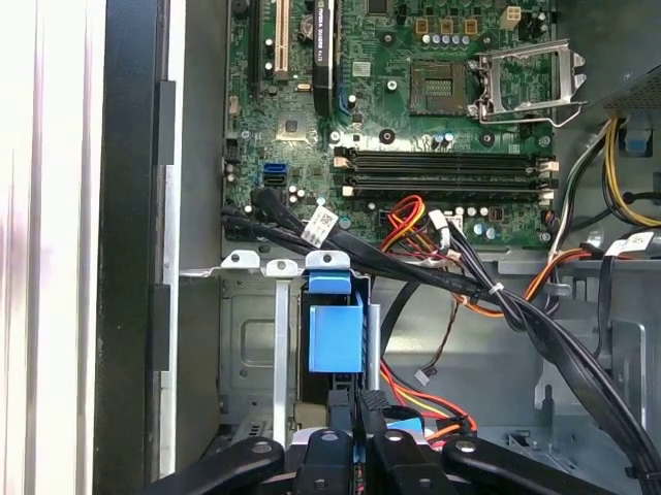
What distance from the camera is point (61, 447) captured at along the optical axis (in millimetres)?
317

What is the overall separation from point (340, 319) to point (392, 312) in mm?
123

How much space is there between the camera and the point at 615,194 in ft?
0.913

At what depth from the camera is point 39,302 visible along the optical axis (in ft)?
1.046

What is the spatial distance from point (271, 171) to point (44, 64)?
206 millimetres

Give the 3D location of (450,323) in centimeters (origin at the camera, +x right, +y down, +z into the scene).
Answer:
(9.5, 5.5, 31.6)

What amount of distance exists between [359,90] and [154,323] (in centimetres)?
23.4

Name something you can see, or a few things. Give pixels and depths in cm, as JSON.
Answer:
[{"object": "disk", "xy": [337, 336], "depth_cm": 16.1}]

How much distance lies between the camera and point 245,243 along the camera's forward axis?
12.07 inches

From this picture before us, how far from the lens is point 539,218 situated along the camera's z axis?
0.304 metres

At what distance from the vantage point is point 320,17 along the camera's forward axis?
239 mm

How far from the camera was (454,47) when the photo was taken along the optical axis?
306 millimetres

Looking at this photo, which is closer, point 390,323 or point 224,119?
point 390,323

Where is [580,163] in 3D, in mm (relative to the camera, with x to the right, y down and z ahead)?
(185, -65, 298)

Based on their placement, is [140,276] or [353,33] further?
[353,33]

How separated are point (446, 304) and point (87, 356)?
284 millimetres

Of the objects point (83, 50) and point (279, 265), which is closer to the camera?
point (279, 265)

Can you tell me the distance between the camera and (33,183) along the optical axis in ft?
1.052
